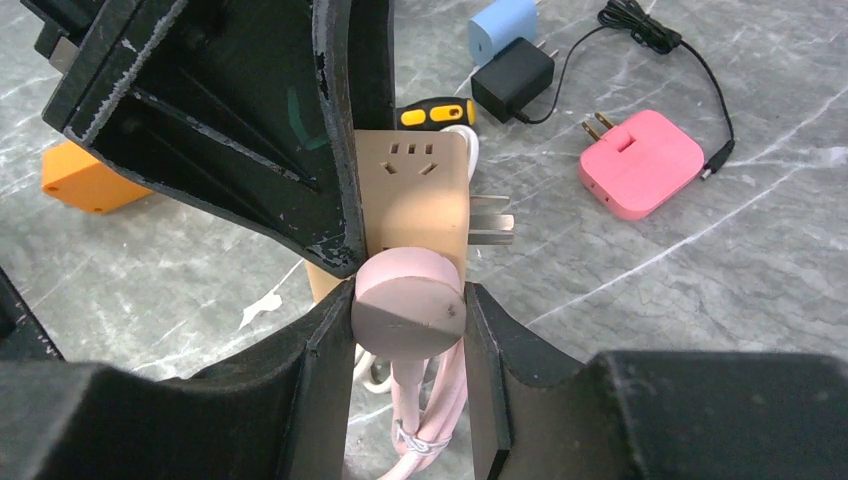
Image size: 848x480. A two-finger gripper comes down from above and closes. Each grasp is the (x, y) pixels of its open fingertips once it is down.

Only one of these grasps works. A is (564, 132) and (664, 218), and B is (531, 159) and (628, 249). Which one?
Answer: A

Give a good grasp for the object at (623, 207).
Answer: [[567, 136], [700, 190]]

